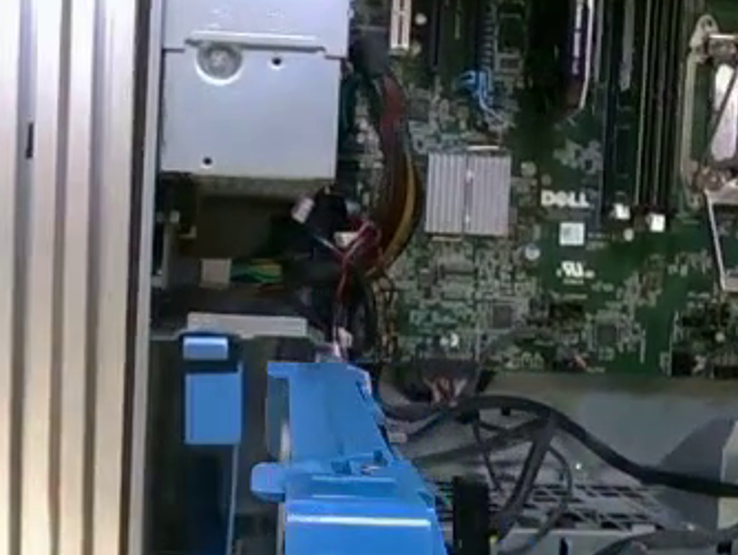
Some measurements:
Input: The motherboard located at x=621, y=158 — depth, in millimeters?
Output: about 496 mm
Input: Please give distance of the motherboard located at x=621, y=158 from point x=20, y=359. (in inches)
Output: about 14 in
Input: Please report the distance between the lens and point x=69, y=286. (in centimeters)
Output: about 47 cm
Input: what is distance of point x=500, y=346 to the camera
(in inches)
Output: about 19 in
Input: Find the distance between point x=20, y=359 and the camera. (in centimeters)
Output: about 47 cm
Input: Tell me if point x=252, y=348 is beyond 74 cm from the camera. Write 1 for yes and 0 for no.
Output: 0
